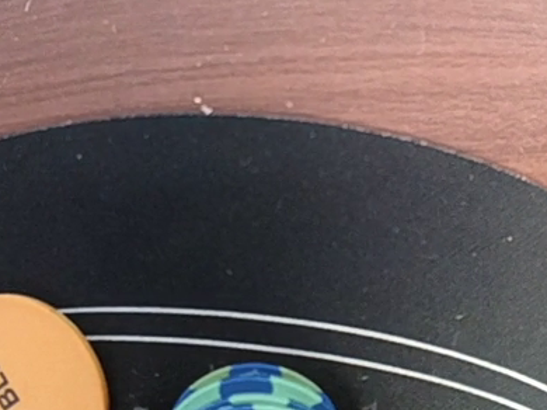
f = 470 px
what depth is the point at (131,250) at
Approx. 10.2cm.
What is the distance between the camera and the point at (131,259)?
Approx. 10.2cm.
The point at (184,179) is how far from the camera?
Approx. 10.6cm.
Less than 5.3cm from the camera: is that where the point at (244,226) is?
No.
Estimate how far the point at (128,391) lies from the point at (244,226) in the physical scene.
Approx. 4.6cm.
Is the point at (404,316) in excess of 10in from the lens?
No.
